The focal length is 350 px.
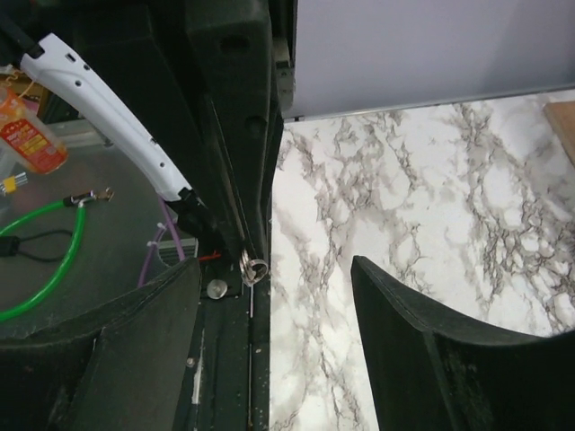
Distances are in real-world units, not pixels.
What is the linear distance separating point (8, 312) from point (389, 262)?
569 millimetres

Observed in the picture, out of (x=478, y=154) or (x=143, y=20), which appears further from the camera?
(x=478, y=154)

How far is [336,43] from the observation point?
59.4cm

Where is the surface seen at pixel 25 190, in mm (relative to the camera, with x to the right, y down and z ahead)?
(-509, -51, 671)

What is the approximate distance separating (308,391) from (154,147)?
0.334 m

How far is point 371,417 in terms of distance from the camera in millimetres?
100

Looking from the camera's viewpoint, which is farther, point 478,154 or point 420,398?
point 478,154

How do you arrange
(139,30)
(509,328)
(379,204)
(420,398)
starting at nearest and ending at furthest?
(420,398) < (139,30) < (509,328) < (379,204)

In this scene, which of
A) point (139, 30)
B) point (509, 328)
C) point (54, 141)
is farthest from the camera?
point (54, 141)

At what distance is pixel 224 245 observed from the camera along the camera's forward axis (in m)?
0.525

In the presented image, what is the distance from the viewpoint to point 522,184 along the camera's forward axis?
0.528 metres

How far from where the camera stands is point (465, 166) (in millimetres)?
560

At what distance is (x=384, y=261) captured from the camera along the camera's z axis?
0.494 metres

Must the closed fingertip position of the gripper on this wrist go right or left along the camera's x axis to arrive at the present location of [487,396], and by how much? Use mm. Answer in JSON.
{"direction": "right", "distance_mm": 33}

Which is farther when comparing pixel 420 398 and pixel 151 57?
pixel 151 57

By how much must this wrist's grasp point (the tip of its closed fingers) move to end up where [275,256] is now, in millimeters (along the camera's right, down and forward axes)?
(-15, 38, 374)

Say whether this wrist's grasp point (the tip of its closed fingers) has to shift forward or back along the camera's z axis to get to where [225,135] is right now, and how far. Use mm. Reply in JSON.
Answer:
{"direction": "back", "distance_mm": 24}

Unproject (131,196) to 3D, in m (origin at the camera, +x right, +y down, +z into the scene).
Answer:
(-0.281, -0.038, 0.624)

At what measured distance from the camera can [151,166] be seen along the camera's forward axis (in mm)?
392

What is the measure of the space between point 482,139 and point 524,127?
75 mm

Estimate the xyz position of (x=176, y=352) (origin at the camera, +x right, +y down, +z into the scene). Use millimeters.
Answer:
(-33, 40, 103)

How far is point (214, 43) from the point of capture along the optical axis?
9.4 cm

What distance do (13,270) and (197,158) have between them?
0.622 meters

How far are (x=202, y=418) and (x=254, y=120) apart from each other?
41.5 cm

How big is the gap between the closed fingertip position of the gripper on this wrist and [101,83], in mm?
307

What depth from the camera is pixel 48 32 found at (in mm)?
324
